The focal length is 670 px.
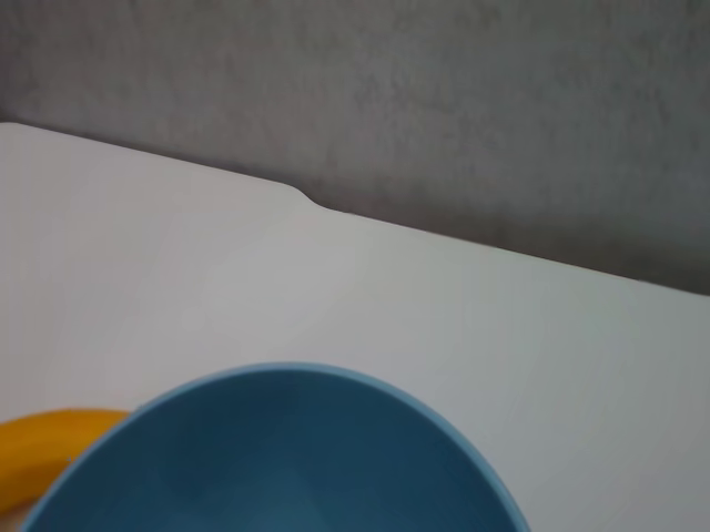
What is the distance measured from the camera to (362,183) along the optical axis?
615 millimetres

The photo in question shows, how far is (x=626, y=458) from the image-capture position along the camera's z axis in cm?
36.8

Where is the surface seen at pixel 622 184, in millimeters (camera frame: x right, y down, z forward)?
(195, -62, 507)

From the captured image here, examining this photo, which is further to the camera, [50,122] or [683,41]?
[50,122]

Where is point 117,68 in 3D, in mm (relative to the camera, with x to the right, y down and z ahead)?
(-242, -197, 668)

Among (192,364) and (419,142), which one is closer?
(192,364)

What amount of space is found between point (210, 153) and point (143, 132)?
8.2 centimetres

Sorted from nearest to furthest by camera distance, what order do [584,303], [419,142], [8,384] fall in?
[8,384] < [584,303] < [419,142]

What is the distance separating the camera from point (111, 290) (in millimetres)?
500

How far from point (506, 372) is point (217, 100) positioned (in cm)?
38.2

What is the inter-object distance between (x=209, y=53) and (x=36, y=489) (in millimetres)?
404

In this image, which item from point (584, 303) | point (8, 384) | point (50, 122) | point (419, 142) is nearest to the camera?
point (8, 384)

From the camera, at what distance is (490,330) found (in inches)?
18.05

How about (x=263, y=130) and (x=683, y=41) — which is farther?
(x=263, y=130)

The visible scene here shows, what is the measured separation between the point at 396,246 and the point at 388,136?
3.85 inches

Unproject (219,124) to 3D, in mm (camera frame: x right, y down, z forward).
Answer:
(-139, -138, 651)

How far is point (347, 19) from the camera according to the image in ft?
1.728

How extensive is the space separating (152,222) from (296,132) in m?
0.151

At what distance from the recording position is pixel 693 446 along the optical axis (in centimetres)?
37.4

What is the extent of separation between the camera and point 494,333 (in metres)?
0.456

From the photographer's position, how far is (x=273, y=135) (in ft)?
2.063

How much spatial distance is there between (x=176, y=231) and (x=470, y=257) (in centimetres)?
24.9

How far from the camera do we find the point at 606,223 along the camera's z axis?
1.743ft
